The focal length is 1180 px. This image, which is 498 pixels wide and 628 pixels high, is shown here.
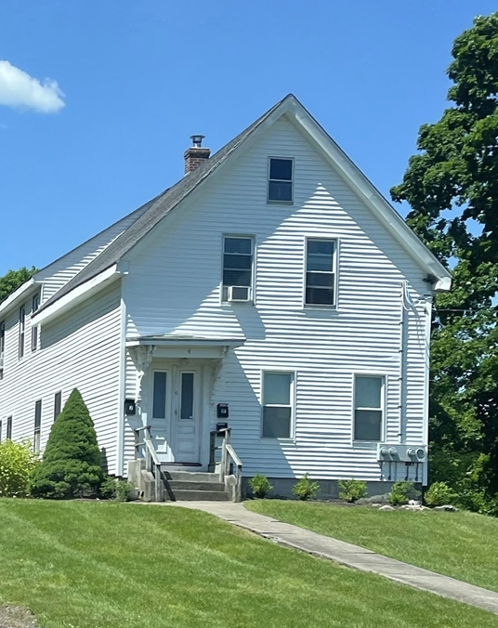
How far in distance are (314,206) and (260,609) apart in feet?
48.6

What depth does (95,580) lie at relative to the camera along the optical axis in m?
13.3

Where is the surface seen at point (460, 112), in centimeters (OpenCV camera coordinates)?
(637, -606, 3550)

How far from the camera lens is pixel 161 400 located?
25022mm

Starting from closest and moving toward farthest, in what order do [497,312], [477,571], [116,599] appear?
[116,599]
[477,571]
[497,312]

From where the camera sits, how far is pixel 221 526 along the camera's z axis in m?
18.7

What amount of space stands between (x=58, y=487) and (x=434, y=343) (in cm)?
1324

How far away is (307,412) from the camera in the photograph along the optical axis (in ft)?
83.7

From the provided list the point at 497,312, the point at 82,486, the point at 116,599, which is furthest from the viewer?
the point at 497,312

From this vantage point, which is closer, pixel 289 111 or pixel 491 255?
pixel 289 111

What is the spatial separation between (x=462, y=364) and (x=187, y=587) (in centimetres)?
2007

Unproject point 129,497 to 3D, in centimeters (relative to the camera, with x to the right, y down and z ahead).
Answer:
(-232, 357, 2300)

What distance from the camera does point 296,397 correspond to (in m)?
25.5

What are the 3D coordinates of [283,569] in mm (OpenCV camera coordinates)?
(447, 3270, 15171)

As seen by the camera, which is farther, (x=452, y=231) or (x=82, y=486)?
(x=452, y=231)

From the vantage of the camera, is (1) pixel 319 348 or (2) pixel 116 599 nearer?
(2) pixel 116 599

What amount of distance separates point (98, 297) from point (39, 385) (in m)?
6.66

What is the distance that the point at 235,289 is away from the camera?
25.3 m

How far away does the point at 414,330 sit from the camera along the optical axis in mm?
26158

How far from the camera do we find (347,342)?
25.8m

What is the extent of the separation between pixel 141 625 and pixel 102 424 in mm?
15027

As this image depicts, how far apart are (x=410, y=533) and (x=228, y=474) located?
451cm

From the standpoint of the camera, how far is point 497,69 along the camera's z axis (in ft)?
114
